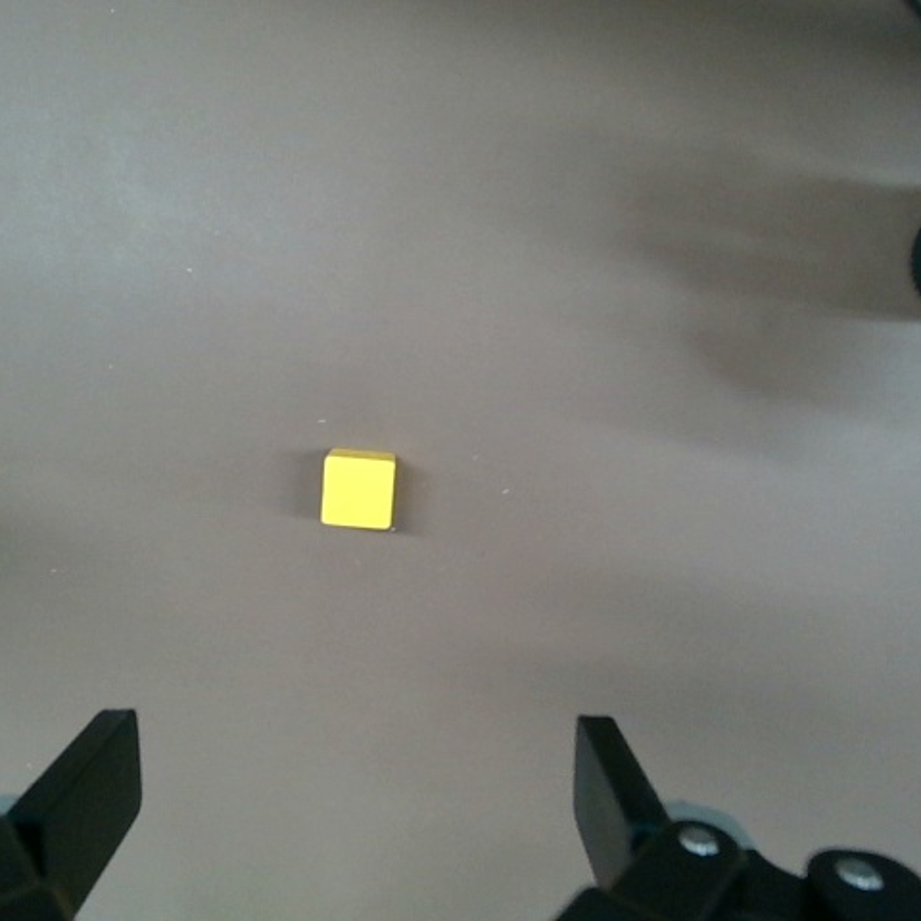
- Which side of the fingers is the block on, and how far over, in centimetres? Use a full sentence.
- With respect to the gripper tips, the lateral displacement of the block is 2.4 cm to the left.
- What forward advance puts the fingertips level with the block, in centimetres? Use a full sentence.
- Counting only the direction the gripper points, the block is ahead of the jaw tips by 36.4 cm.
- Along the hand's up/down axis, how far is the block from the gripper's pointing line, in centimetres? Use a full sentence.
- To bring the jaws onto the block vertically in the wrist view, the gripper should travel 0.7 cm up.
